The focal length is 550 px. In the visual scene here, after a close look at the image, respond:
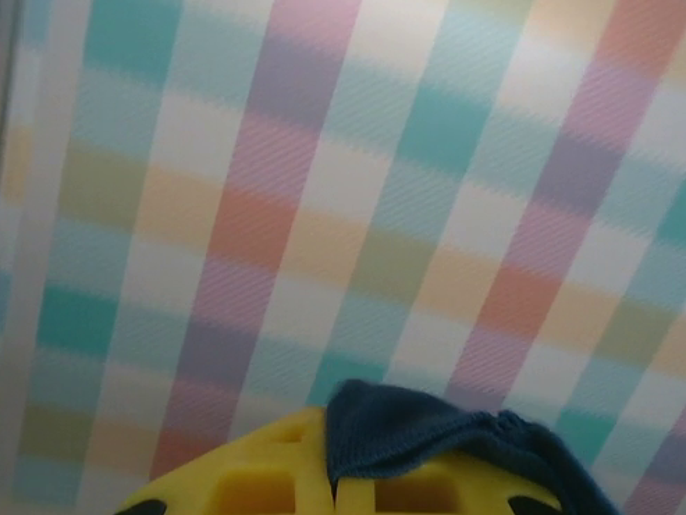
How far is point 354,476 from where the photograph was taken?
69 millimetres

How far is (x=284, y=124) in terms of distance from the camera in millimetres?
592

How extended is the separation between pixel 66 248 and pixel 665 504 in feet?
3.073

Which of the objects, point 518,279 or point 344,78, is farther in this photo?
point 518,279

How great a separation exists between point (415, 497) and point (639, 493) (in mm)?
949

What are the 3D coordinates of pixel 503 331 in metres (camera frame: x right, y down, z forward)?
(0.207, 0.096, 0.718)

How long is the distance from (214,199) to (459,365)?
38.2cm

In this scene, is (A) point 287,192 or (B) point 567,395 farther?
(B) point 567,395

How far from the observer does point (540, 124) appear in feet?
2.028

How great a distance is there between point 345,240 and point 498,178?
0.193 m

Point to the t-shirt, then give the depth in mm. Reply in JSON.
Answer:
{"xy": [436, 432], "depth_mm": 75}

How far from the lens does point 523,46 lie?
0.584 meters

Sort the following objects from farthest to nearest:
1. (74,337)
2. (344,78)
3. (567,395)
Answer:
1. (567,395)
2. (74,337)
3. (344,78)

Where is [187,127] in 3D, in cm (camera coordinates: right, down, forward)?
(-16.9, -14.2, 58.4)

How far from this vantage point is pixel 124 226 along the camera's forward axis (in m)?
0.619

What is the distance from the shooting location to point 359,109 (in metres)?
0.594

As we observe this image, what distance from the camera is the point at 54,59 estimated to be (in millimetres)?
545

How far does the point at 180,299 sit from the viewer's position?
660 millimetres
